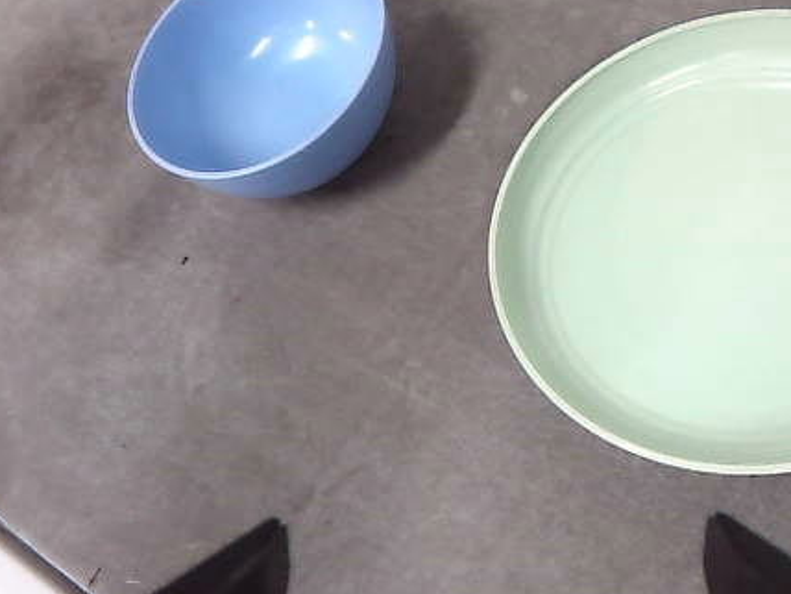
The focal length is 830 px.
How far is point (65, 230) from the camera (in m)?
0.46
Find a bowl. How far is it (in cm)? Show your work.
Position in the image: (263, 69)
Opposite edges: (132, 69), (396, 69)
Apparent size = 396 - 132 = 264 px
Real size ~ 13.0 cm
Depth = focal length * real size / apparent size = 830 * 13.0 / 264 = 40.9 cm
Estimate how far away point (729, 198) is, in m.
0.35
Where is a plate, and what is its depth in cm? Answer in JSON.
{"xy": [762, 237], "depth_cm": 33.9}
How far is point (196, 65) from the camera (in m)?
0.43
